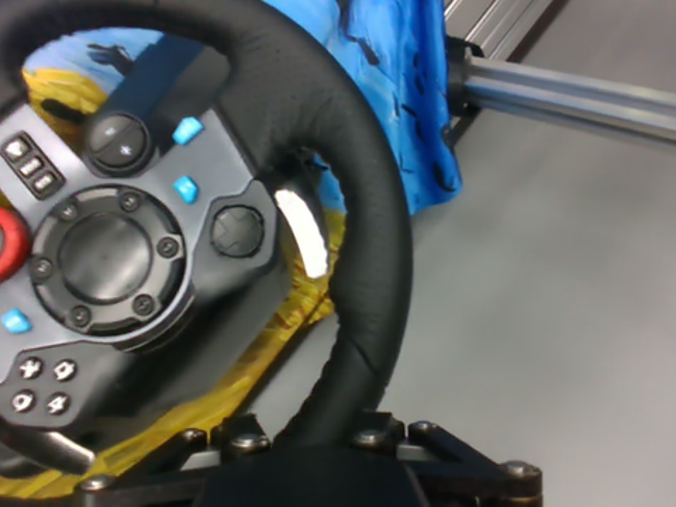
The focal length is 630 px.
Checking: how far is point column 266, row 52 from my camera right now? (Unit: inches) Just the number.
=> 11.4
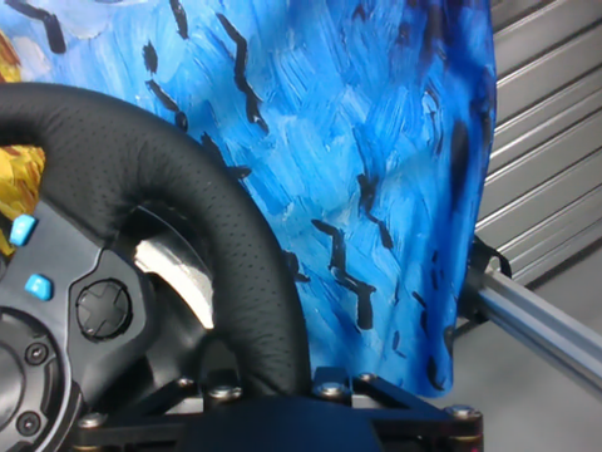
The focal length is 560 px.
Checking: how far is point column 228, row 33 from my camera right now? (Unit: inches) Just the number.
=> 14.5
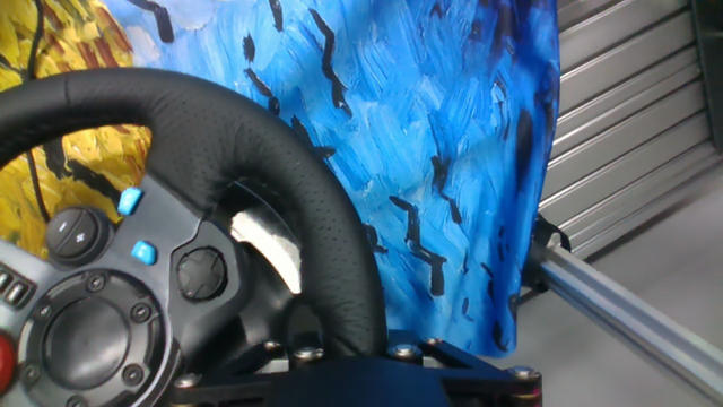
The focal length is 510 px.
Checking: how far is point column 424, row 308 from my camera right now? (Unit: inches) Just the number.
=> 19.7
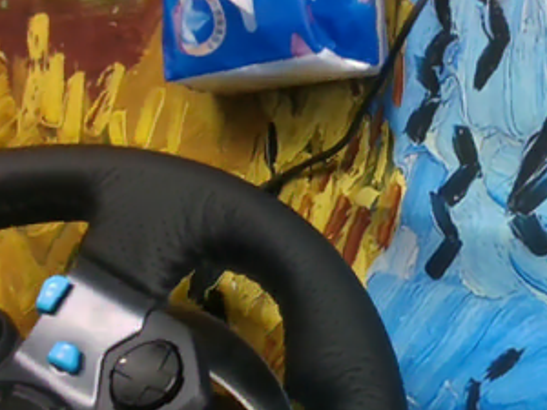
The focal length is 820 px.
Checking: how far is point column 292, row 62 from my camera right now? (Unit: inches) Just the number.
=> 14.0
